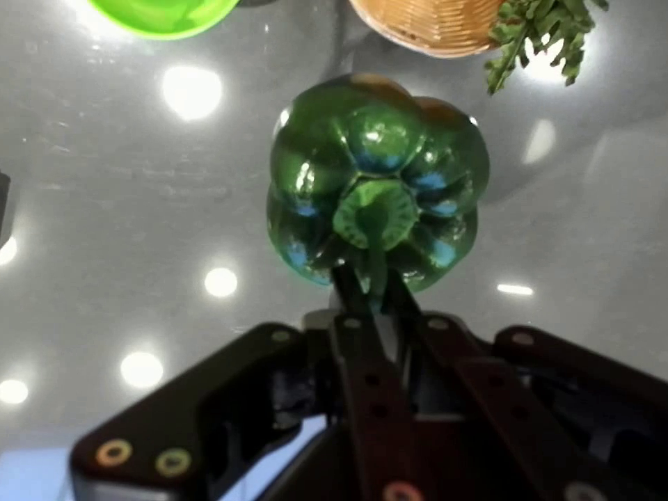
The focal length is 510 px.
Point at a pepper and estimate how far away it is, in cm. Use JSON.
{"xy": [379, 158], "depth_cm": 17.5}
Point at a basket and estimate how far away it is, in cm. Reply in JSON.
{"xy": [438, 26], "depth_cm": 29.6}
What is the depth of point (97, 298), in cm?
43.9
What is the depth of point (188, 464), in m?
0.09
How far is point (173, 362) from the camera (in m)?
0.48
